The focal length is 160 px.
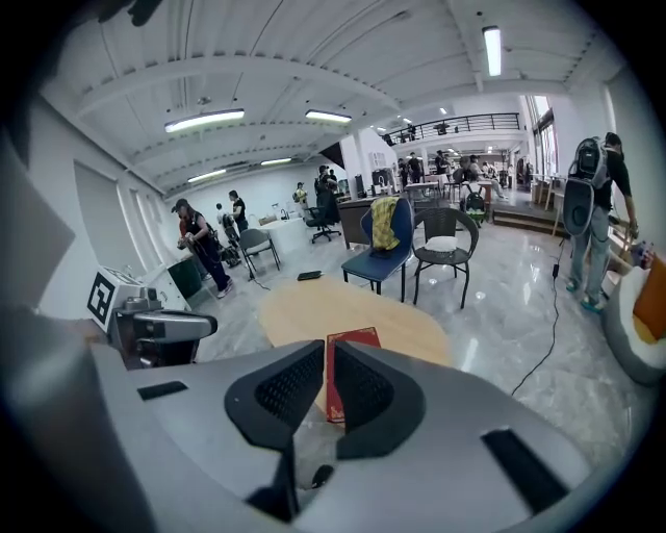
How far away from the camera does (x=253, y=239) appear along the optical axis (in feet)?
6.939

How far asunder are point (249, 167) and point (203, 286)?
4.258 m

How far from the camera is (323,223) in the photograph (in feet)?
10.271

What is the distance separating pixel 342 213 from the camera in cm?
225.9

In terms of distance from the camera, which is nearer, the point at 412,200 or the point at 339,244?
the point at 339,244

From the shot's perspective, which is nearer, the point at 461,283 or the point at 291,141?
the point at 461,283

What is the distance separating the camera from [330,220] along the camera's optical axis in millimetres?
3129

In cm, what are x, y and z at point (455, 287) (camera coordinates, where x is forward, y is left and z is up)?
(119.1, -109.7, -21.0)

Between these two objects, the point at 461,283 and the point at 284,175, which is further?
the point at 284,175

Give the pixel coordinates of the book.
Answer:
(354,338)

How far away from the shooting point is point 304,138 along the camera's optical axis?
4027 millimetres

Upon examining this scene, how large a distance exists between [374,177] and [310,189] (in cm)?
245.9

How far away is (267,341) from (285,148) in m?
5.376

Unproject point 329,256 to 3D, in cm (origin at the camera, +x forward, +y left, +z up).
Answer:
(242.9, 5.4, 12.2)

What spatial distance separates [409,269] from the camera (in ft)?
5.426

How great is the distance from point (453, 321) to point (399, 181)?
16.595 feet

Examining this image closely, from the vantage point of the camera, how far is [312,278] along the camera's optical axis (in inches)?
40.33

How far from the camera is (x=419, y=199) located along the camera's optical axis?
3406 millimetres
